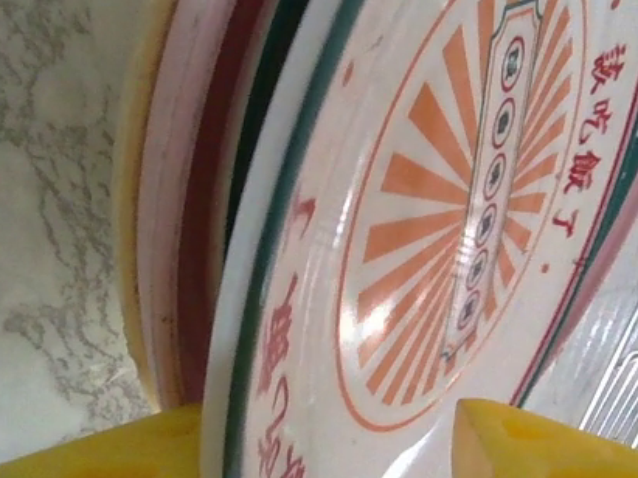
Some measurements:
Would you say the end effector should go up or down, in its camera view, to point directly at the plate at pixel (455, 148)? Go up to aim at the plate at pixel (455, 148).
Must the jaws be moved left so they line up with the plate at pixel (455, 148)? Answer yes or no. no
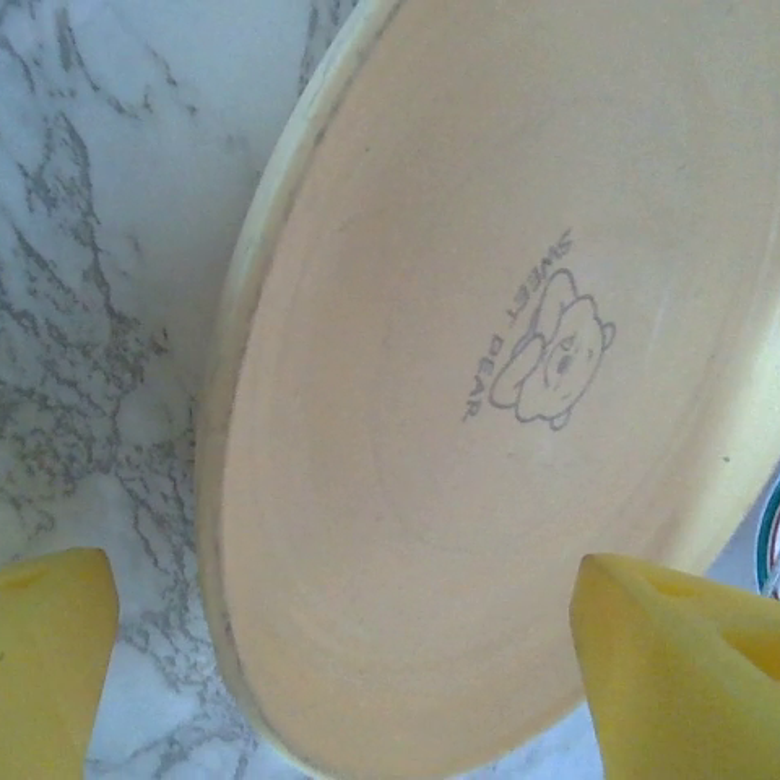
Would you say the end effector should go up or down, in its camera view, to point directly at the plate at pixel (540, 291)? Go up to aim at the plate at pixel (540, 291).
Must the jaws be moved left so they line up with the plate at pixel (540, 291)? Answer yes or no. no
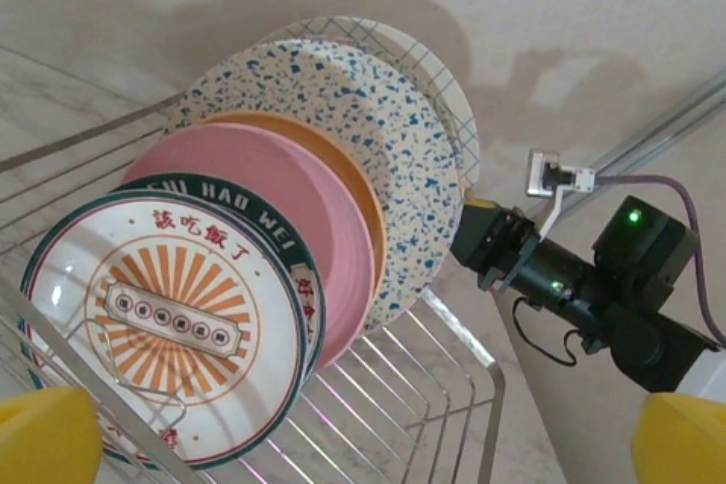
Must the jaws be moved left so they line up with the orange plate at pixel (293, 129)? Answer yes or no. yes
